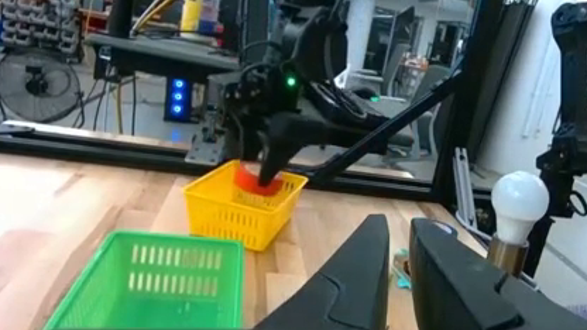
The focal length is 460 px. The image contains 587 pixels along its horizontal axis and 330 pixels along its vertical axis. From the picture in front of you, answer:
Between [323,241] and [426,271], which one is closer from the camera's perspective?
[426,271]

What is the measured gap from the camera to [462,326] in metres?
0.066

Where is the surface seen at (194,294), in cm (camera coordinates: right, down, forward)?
(-9.2, 12.2, 45.2)

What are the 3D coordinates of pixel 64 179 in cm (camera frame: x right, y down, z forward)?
(-32.8, 2.1, 71.2)

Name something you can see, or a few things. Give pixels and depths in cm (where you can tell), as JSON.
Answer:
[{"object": "red roll", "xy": [254, 178], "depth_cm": 62.9}, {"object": "yellow basket", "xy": [240, 206]}]

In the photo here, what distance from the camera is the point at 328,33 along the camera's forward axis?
490 mm

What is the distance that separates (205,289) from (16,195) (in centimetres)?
34.4

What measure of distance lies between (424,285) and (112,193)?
658 millimetres

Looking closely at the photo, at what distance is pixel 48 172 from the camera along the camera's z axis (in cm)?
72.8

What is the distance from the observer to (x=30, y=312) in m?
0.414

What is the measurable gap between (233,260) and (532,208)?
0.313m

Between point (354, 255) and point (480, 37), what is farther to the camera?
point (480, 37)

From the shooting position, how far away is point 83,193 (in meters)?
0.671

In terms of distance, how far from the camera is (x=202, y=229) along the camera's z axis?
565mm

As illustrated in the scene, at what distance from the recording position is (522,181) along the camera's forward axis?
18.32 inches

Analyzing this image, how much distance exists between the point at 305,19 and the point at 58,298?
36.5 centimetres

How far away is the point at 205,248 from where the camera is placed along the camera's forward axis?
448mm
